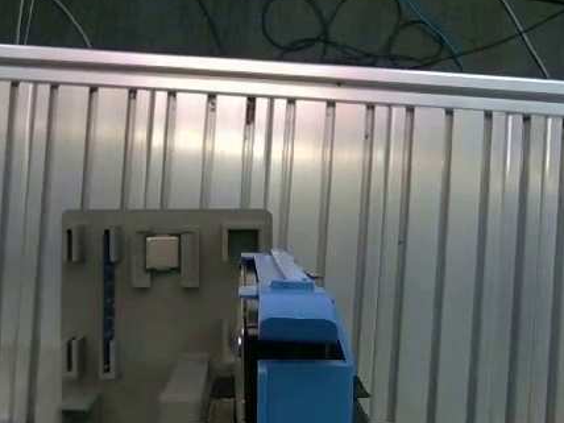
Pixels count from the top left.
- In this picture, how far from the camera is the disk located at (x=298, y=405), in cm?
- 11.4 cm.
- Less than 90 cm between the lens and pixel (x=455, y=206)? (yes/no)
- Yes.
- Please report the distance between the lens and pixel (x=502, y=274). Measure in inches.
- 21.2 in.
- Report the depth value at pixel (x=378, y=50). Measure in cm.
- 138.2 cm.
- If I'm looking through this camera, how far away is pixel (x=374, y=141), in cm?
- 53.2 cm.
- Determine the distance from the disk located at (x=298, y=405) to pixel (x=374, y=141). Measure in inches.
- 17.4 in.
